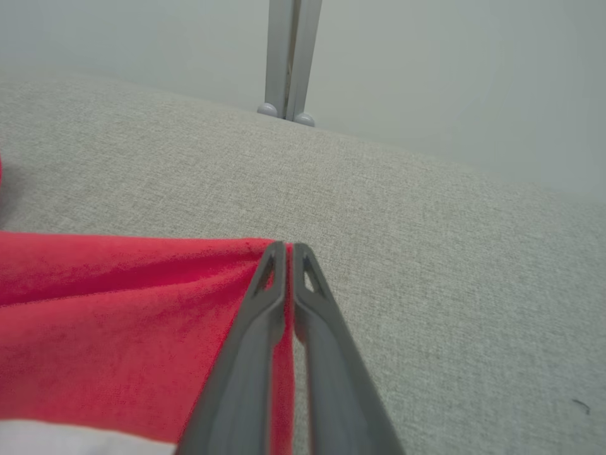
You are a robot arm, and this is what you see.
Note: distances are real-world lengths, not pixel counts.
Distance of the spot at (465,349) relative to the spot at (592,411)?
5.9 centimeters
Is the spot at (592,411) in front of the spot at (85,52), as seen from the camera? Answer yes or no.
yes
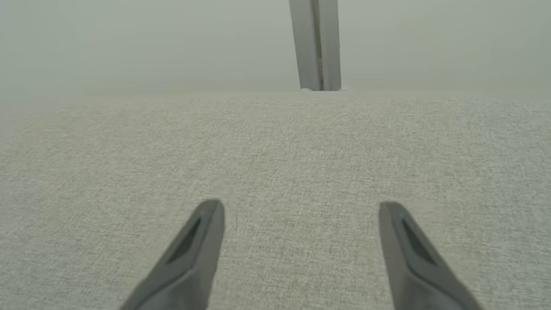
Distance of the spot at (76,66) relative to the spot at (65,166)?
57.5 centimeters
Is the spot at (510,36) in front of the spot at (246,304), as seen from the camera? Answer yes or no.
no
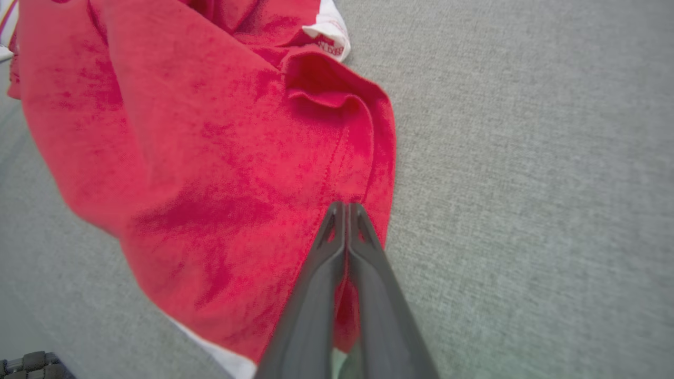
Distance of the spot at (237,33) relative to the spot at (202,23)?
3.7 centimeters
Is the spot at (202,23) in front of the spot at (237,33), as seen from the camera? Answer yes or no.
yes
